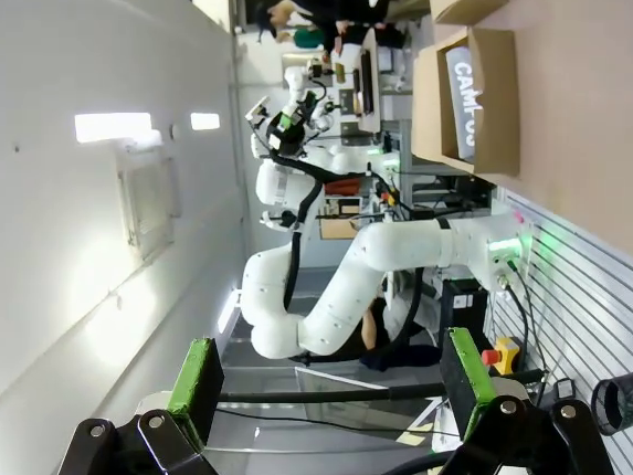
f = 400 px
### What's the camera depth reading for pixel x=209, y=331?
(A) 4.00 m
(B) 1.95 m
(A)

### How far is pixel x=261, y=444 from me, looking through this camera?
(A) 10.76 m
(B) 3.54 m
(C) 6.17 m
(B)

### Assess if pixel x=134, y=396 is at a larger distance from the camera than pixel x=3, y=157.
(A) Yes
(B) No
(A)

### What is the direct line distance between pixel x=134, y=149 and pixel x=3, y=157?
(A) 1.30 m
(B) 2.85 m
(A)

### distance pixel x=261, y=444 and pixel x=134, y=396
(A) 1.61 m
(B) 0.76 m
(A)

### Depth reading at pixel x=134, y=149?
(A) 1.77 m
(B) 2.67 m
(B)

### Quick one: depth of pixel x=171, y=28?
(A) 4.93 m
(B) 3.26 m
(B)

### How far does the camera sit from pixel x=156, y=286?
(A) 2.94 m
(B) 1.42 m
(A)

